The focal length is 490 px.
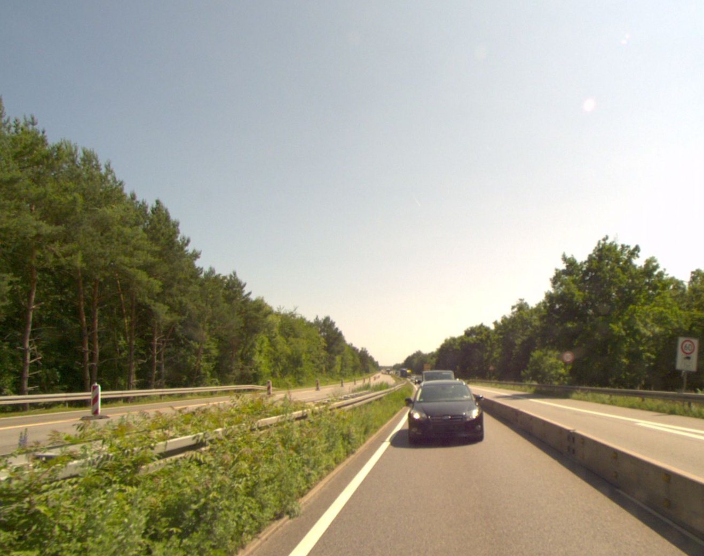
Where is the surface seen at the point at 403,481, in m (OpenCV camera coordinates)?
(0.83, 3.26, 7.39)

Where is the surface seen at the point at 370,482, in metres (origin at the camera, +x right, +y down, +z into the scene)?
(0.30, 3.30, 7.52)

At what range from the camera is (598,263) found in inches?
1376

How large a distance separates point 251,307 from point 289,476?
169ft

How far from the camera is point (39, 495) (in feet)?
11.6

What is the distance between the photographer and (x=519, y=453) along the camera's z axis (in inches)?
371

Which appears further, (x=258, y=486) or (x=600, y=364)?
(x=600, y=364)

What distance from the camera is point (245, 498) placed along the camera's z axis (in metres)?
4.67

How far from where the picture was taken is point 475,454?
30.8 feet

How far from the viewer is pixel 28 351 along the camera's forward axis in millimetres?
28812

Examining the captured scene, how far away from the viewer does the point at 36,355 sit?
111 ft

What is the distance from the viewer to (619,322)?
34536 mm

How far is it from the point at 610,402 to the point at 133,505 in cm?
2277

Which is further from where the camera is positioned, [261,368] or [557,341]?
[261,368]

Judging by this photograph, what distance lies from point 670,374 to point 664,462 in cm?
3270

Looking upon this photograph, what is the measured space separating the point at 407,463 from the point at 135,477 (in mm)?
6019

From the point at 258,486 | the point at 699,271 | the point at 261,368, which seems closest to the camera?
the point at 258,486

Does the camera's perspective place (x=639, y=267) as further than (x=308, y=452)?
Yes

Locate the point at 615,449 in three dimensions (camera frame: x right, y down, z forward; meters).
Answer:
(5.64, 3.57, 9.16)

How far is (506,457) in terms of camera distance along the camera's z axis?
901 cm

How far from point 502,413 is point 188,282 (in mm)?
31358

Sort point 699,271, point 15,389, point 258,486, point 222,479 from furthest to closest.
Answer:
point 699,271, point 15,389, point 258,486, point 222,479

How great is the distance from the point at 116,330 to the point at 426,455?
35.0 meters
